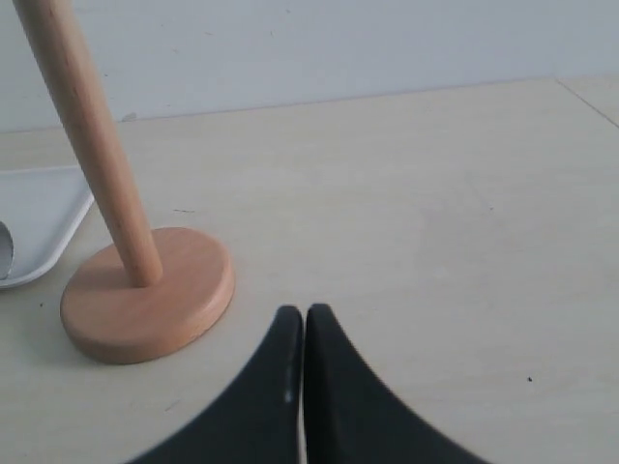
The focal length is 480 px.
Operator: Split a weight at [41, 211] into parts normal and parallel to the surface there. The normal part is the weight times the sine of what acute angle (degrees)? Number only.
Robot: 90
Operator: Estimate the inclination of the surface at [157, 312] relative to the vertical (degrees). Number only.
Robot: 87
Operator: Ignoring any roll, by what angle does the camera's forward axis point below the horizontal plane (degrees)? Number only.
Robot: 38
